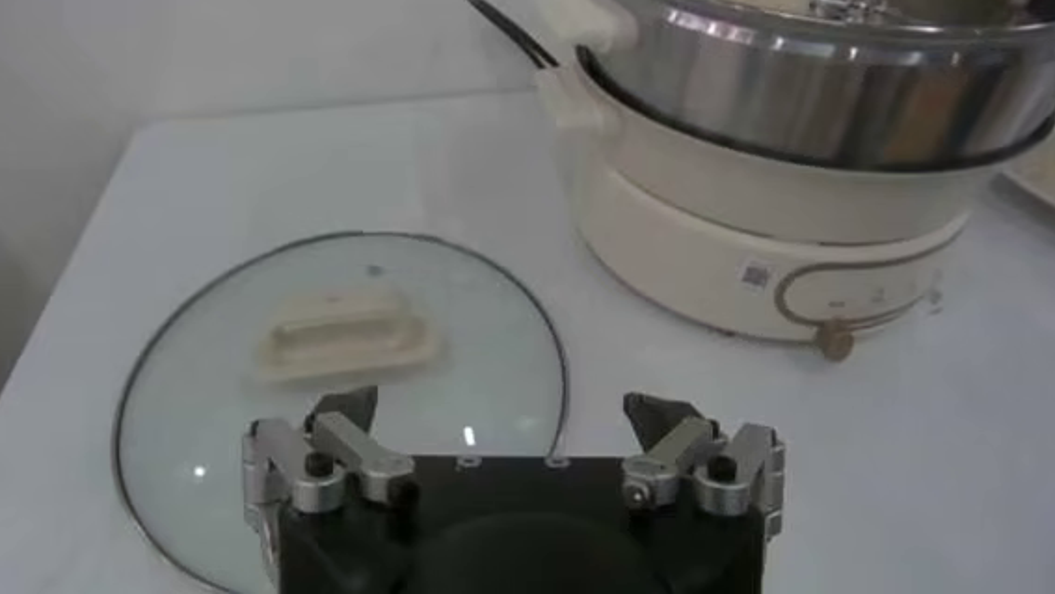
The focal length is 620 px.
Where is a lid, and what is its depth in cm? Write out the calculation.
Pixel: (436, 326)
Opposite edges: (119, 491), (528, 294)
Span in the image = √((528 − 119)² + (491 − 294)²) = 454 px
True span ≈ 27.6 cm
Distance = focal length × true span ÷ span in the image = 620 × 27.6 ÷ 454 = 37.7 cm
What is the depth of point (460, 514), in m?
0.142
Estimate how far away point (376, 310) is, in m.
0.375
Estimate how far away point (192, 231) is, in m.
0.498
